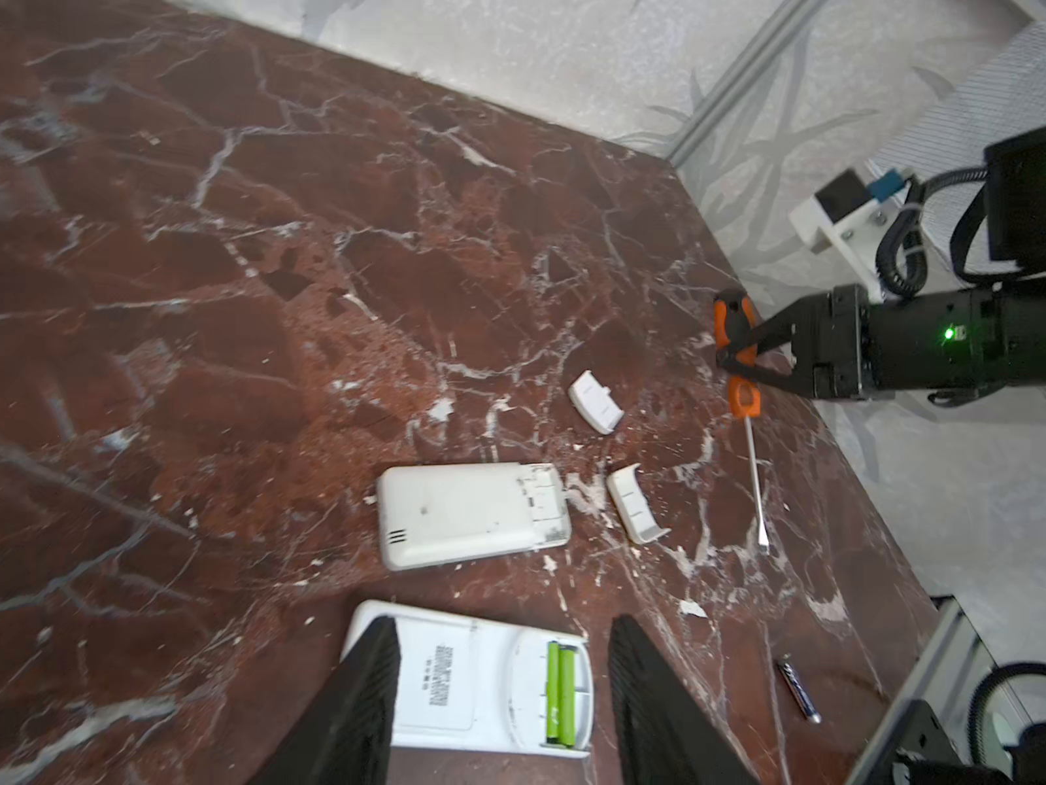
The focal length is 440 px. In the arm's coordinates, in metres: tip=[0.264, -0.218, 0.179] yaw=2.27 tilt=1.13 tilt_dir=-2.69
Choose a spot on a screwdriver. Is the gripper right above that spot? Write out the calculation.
Screwdriver: pixel (735, 312)
Going straight down, the gripper lands at: (340, 686)
Offset right in the picture: about 0.245 m
Offset up in the picture: about 0.241 m
Picture right, in the arm's axes = (cos(yaw), sin(yaw)) = (cos(2.27), sin(2.27)) = (-0.644, 0.765)
Picture up, in the arm's axes = (-sin(yaw), cos(yaw)) = (-0.765, -0.644)
Move = offset right * picture right + offset up * picture up = 0.245 * (-0.644, 0.765) + 0.241 * (-0.765, -0.644) = (-0.342, 0.032) m
Target = tip + move = (0.264, -0.218) + (-0.342, 0.032) = (-0.078, -0.186) m
Length of the move = sqrt((-0.342)^2 + 0.032^2) = 0.343 m
Lined up (within 0.02 m)? 0.343 >= 0.02, so no
